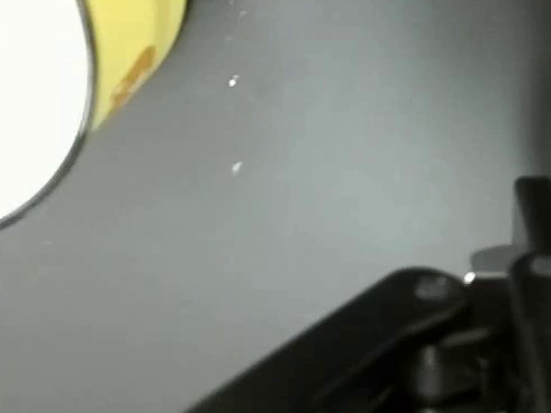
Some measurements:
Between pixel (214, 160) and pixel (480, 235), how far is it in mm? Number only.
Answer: 91
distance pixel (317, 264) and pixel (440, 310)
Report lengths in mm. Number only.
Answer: 170
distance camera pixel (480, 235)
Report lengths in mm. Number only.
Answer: 269
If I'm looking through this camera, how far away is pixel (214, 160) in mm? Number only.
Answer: 272
